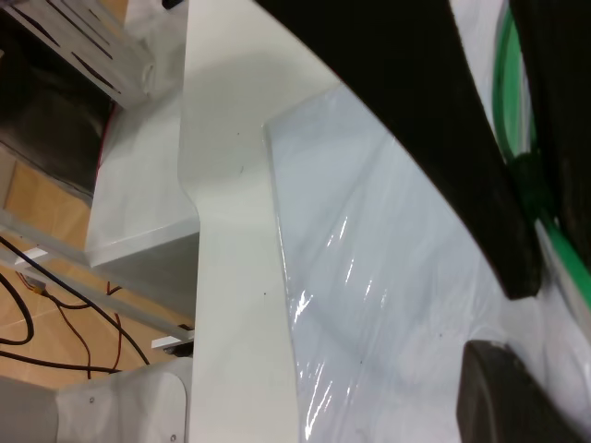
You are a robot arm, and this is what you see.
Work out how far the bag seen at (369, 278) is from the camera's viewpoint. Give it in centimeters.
30.0 centimeters
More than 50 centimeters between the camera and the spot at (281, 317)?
no
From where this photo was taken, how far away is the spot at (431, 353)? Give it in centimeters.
26.4 centimeters
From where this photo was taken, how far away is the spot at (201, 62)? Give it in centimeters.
48.2 centimeters
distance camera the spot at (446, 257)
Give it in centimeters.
27.9 centimeters
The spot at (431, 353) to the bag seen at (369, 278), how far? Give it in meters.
0.054 meters
